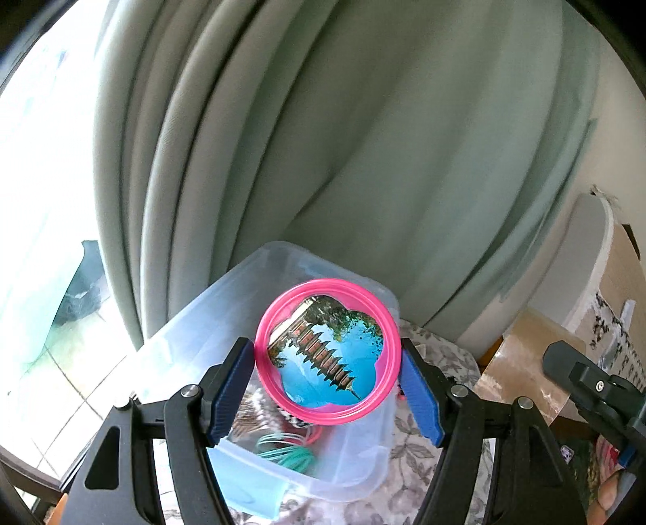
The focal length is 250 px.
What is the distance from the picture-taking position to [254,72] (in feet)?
0.676

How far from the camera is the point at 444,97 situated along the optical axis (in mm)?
338

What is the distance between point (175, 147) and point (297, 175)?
285 mm

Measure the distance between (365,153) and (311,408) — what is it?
0.442m

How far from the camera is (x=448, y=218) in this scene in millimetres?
459

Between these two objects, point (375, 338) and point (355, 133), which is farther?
point (355, 133)

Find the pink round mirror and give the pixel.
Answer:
[328,350]

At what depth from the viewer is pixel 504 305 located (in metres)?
0.541

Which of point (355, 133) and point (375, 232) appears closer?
point (355, 133)

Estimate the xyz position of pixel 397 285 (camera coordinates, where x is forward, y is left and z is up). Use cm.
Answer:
(57.3, -17.6, -3.3)

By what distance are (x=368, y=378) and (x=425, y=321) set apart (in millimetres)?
554

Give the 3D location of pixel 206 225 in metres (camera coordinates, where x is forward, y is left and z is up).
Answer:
(0.290, 0.148, 0.059)

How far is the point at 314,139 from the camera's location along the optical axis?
1.390 ft

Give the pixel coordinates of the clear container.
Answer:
[323, 469]

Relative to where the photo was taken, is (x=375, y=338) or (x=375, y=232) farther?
(x=375, y=232)

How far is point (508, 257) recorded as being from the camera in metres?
0.441

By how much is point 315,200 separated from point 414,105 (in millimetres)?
282

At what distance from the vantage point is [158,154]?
0.656ft

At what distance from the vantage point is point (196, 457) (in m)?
0.046
